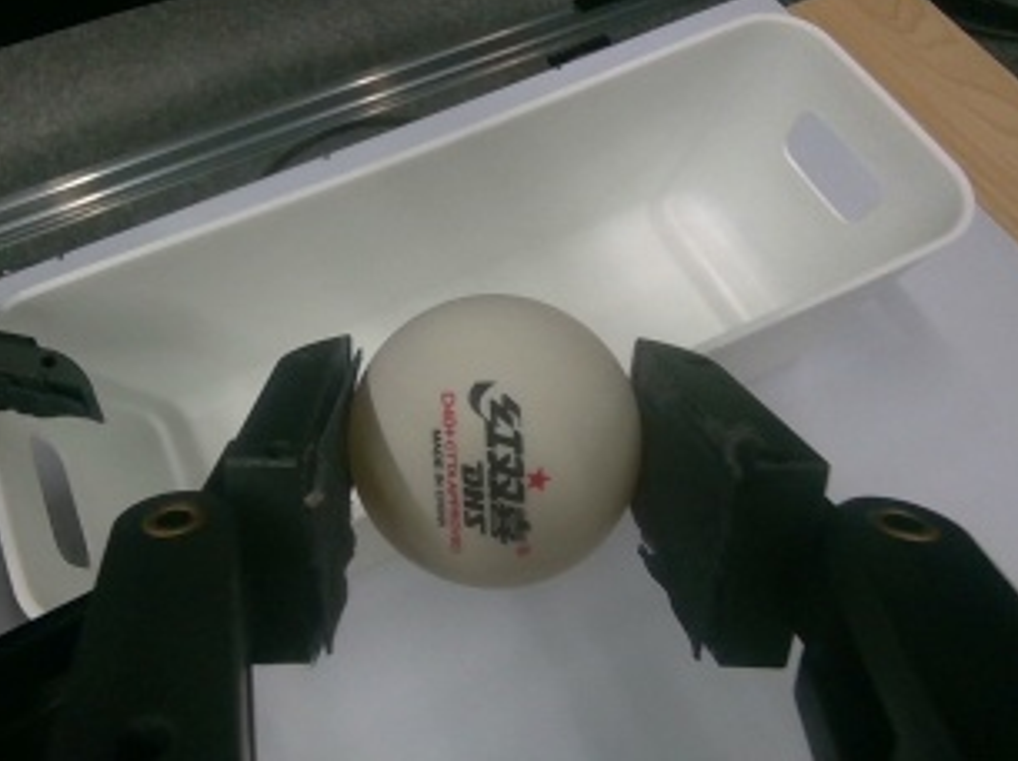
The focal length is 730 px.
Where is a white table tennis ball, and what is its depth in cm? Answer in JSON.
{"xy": [495, 435], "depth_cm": 7.8}
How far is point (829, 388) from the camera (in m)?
0.285
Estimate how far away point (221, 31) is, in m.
1.316
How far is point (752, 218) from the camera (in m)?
0.290
